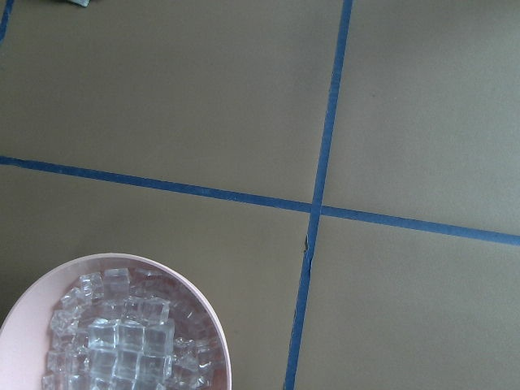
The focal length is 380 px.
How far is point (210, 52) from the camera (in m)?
0.431
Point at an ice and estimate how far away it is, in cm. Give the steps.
Position in the image: (158, 335)
Endpoints: (159, 325), (159, 354)
Size in the image = 354 − 325 = 29 px
Physical size ≈ 2.6 cm
Depth = focal length × physical size / size in the image = 380 × 2.6 / 29 = 34.1 cm
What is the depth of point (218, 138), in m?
0.418
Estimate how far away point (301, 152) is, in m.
0.410
